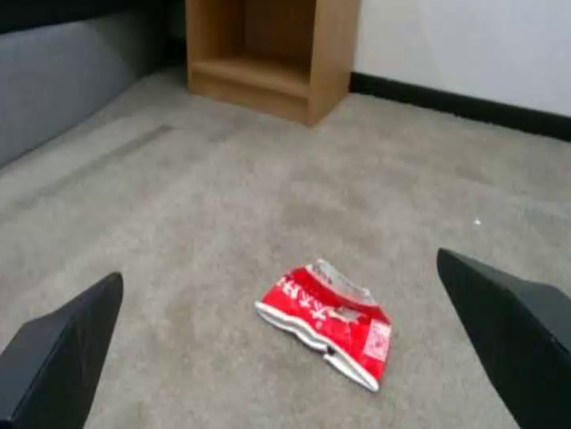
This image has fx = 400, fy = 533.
The depth offset of the point at (342, 118) relative to the point at (332, 336) is 60.9 cm.
The distance between the lens and the point at (153, 206) is 68.5 cm.
The point at (553, 259) has a depth from the camera of 67.0 cm.
Between the red wrapper at (329, 322) and the point at (126, 246), the one closer to the camera is the red wrapper at (329, 322).
From the look of it, the point at (252, 337) is 47.9 cm from the camera.
From the look of it, the point at (277, 10) is 128.7 cm from the camera.
